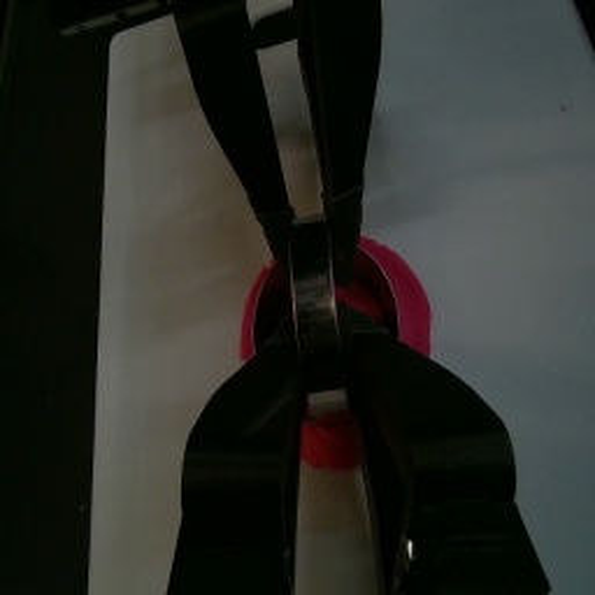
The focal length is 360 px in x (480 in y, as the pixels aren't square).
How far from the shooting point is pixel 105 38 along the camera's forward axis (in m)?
0.197

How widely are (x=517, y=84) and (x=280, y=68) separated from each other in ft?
0.347

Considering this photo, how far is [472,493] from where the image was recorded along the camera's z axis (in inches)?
2.77

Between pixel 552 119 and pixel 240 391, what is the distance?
5.97 inches

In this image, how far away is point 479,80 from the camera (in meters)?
0.158

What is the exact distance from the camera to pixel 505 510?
0.069 m

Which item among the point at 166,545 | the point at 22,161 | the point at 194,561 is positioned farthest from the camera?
the point at 22,161

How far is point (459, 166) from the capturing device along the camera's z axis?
0.151 m

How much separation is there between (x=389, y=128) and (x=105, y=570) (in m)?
0.178

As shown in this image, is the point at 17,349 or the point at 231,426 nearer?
the point at 231,426

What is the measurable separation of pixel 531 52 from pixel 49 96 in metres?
0.239

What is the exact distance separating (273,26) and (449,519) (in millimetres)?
179

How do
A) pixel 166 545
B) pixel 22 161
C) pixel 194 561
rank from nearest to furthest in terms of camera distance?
pixel 194 561 → pixel 166 545 → pixel 22 161

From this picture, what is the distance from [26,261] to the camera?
17.5cm

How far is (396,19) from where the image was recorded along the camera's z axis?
0.561 ft

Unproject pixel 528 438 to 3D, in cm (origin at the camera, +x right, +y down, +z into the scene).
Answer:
(8.2, 3.7, 12.6)

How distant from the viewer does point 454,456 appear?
70 millimetres

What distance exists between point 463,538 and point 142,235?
153 millimetres

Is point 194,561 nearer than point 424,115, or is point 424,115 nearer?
point 194,561

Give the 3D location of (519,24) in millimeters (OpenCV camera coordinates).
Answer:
(100, -91, 161)

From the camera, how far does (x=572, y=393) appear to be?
12.7 centimetres

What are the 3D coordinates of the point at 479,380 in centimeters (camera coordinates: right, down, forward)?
(6.8, 2.2, 13.2)

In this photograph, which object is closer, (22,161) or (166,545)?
(166,545)
